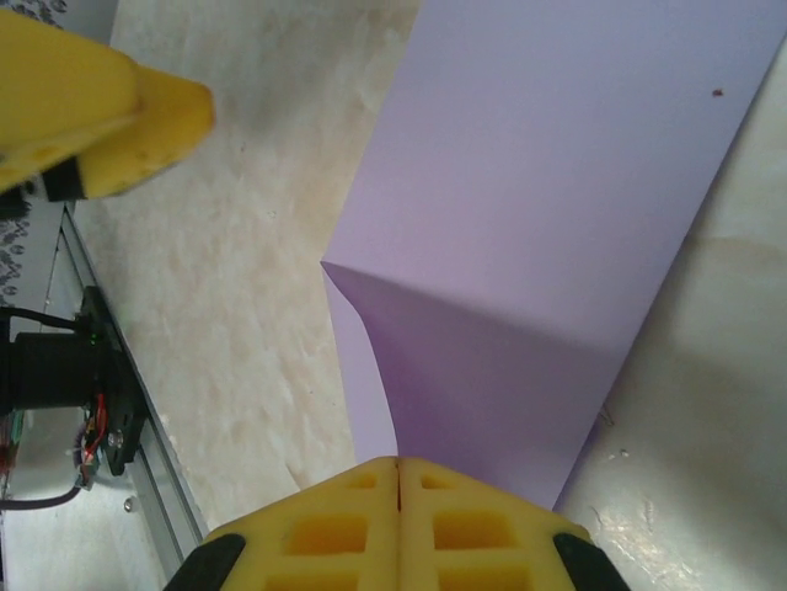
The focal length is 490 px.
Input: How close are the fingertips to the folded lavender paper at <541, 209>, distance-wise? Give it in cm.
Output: The folded lavender paper at <541, 209> is 8.6 cm away.
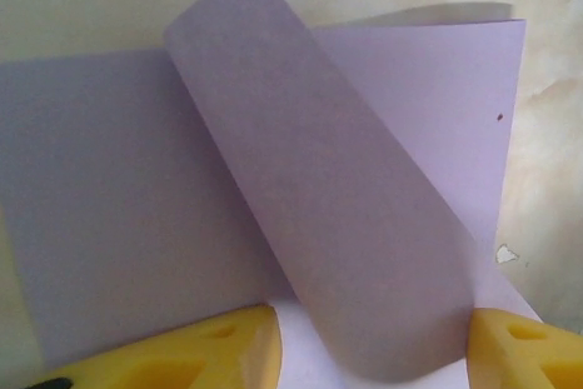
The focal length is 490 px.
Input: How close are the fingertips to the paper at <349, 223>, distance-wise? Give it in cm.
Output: The paper at <349, 223> is 2.7 cm away.
